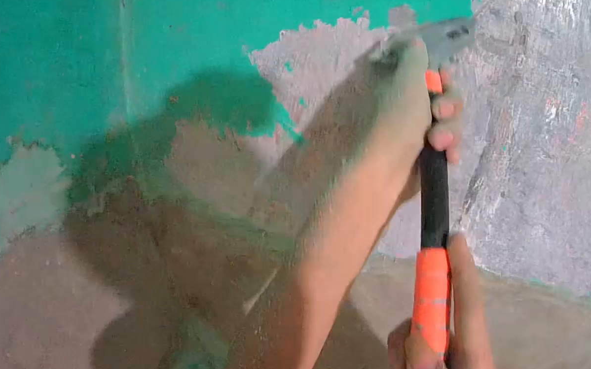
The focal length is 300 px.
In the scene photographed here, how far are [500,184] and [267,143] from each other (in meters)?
0.276

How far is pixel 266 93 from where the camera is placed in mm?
330

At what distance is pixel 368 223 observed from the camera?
0.697 ft

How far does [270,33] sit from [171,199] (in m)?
0.304

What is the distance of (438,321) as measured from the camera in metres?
0.150

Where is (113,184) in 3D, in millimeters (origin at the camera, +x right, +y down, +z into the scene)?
(-284, -7, 412)

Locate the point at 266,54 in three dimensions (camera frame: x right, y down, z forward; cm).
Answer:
(-3.4, -14.1, 30.9)

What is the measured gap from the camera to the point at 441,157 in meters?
0.187

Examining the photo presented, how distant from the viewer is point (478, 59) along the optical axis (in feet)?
0.773

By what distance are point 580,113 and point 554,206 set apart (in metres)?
0.120

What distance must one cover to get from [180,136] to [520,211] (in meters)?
0.451

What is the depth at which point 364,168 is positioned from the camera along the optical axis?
19.7cm

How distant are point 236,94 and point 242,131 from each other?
0.048 meters

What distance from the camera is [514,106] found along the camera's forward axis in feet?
0.789

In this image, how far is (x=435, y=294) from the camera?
156 mm

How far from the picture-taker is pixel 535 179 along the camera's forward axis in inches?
10.33

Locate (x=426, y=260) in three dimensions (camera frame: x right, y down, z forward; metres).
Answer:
(0.078, 0.045, 0.165)
